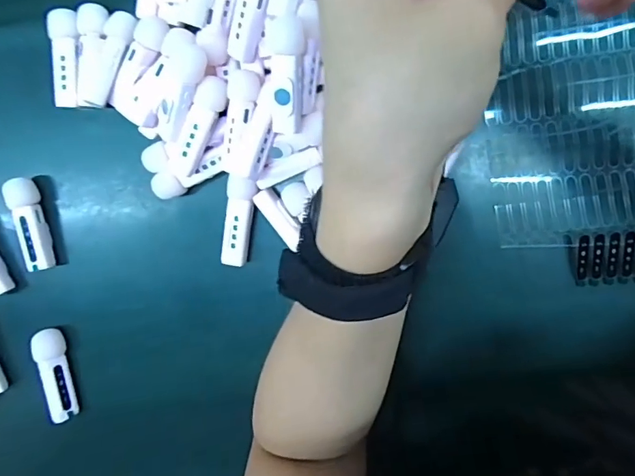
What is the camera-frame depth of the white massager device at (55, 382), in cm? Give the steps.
Edges: (44, 329), (67, 421)
True size across the view ≈ 6.7 cm
Apparent size = √((67 - 44)² + (421 - 329)²) = 95 px
Focal length ≈ 470 px
Depth = focal length · true size / apparent size = 470 · 6.7 / 95 = 33.1 cm
